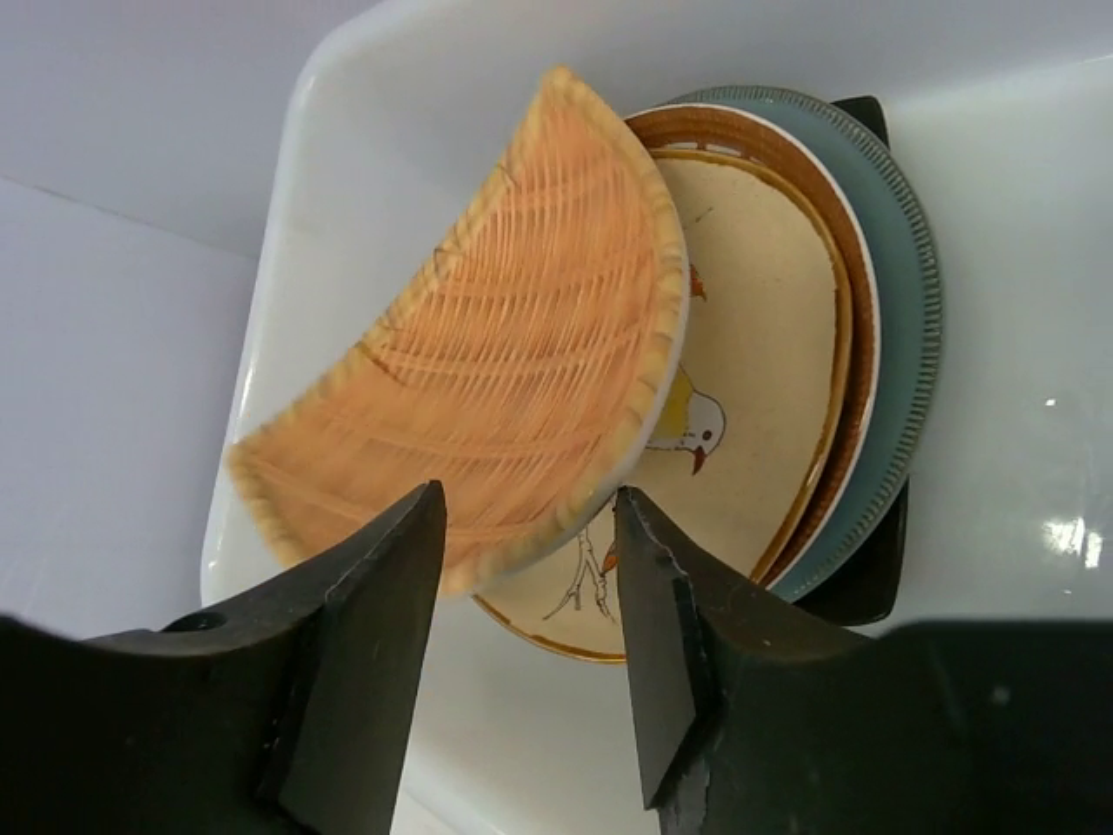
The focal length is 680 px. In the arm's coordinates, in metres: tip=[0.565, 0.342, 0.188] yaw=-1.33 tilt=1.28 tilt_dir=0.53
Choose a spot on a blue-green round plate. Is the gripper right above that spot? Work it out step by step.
Blue-green round plate: pixel (915, 296)
Where the gripper would land: (578, 512)
Gap right in the picture ≈ 0.057 m
Gap up in the picture ≈ 0.072 m
Picture right, in the arm's axes = (cos(yaw), sin(yaw)) = (cos(-1.33), sin(-1.33)) = (0.238, -0.971)
Picture up, in the arm's axes = (-sin(yaw), cos(yaw)) = (0.971, 0.238)
Move = gap right · picture right + gap up · picture up = 0.057 · (0.238, -0.971) + 0.072 · (0.971, 0.238) = (0.083, -0.038) m
New position = tip + move = (0.565, 0.342) + (0.083, -0.038) = (0.648, 0.304) m
Length of the move = √(0.083² + (-0.038)²) = 0.091 m
Lined up (within 0.02 m)? 0.091 ≥ 0.02, so no
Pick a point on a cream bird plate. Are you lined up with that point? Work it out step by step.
Cream bird plate: pixel (766, 331)
Where the gripper would land: (578, 512)
Gap right in the picture ≈ 0.015 m
Gap up in the picture ≈ 0.066 m
Picture right, in the arm's axes = (cos(yaw), sin(yaw)) = (cos(-1.33), sin(-1.33)) = (0.238, -0.971)
Picture up, in the arm's axes = (-sin(yaw), cos(yaw)) = (0.971, 0.238)
Move = gap right · picture right + gap up · picture up = 0.015 · (0.238, -0.971) + 0.066 · (0.971, 0.238) = (0.068, 0.001) m
New position = tip + move = (0.565, 0.342) + (0.068, 0.001) = (0.633, 0.343) m
Length of the move = √(0.068² + 0.001²) = 0.068 m
Lined up (within 0.02 m)? 0.068 ≥ 0.02, so no
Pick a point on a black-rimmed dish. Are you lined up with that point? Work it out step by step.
Black-rimmed dish: pixel (870, 566)
Where the gripper would land: (578, 512)
Gap right in the picture ≈ 0.025 m
Gap up in the picture ≈ -0.006 m
Picture right, in the arm's axes = (cos(yaw), sin(yaw)) = (cos(-1.33), sin(-1.33)) = (0.238, -0.971)
Picture up, in the arm's axes = (-sin(yaw), cos(yaw)) = (0.971, 0.238)
Move = gap right · picture right + gap up · picture up = 0.025 · (0.238, -0.971) + (-0.006) · (0.971, 0.238) = (0.000, -0.026) m
New position = tip + move = (0.565, 0.342) + (0.000, -0.026) = (0.565, 0.316) m
Length of the move = √(0.000² + (-0.026)²) = 0.026 m
Lined up (within 0.02 m)? 0.026 ≥ 0.02, so no
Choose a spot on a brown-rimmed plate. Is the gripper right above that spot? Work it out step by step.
Brown-rimmed plate: pixel (859, 366)
Where the gripper would land: (578, 512)
Gap right in the picture ≈ 0.045 m
Gap up in the picture ≈ 0.046 m
Picture right, in the arm's axes = (cos(yaw), sin(yaw)) = (cos(-1.33), sin(-1.33)) = (0.238, -0.971)
Picture up, in the arm's axes = (-sin(yaw), cos(yaw)) = (0.971, 0.238)
Move = gap right · picture right + gap up · picture up = 0.045 · (0.238, -0.971) + 0.046 · (0.971, 0.238) = (0.055, -0.033) m
New position = tip + move = (0.565, 0.342) + (0.055, -0.033) = (0.620, 0.309) m
Length of the move = √(0.055² + (-0.033)²) = 0.064 m
Lined up (within 0.02 m)? 0.064 ≥ 0.02, so no
